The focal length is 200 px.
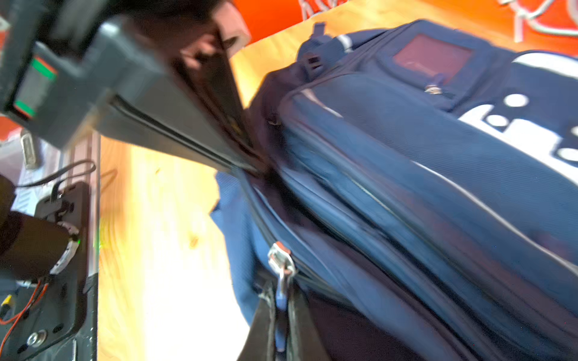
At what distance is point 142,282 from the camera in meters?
0.231

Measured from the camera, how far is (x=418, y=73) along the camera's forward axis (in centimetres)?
26.1

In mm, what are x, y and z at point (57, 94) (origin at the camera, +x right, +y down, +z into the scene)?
(-72, -24, 65)

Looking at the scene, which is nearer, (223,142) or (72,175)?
(223,142)

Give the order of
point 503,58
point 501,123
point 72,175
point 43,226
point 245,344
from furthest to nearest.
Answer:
point 72,175
point 503,58
point 43,226
point 501,123
point 245,344

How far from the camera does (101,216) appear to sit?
28.4 cm

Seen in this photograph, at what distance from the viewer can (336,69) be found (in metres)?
0.283

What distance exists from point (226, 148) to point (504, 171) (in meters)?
0.222

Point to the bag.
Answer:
(407, 156)

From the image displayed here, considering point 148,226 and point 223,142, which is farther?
point 148,226

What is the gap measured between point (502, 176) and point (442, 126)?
0.204 ft

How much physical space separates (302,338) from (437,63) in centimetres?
34.2

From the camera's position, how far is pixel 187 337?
0.653ft

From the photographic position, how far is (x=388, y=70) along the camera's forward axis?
26.4 centimetres

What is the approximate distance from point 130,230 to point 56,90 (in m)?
0.258

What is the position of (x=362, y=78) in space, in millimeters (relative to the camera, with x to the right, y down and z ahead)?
(95, -105, 238)

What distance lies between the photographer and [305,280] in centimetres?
12.4

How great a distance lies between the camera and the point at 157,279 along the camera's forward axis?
23.0cm
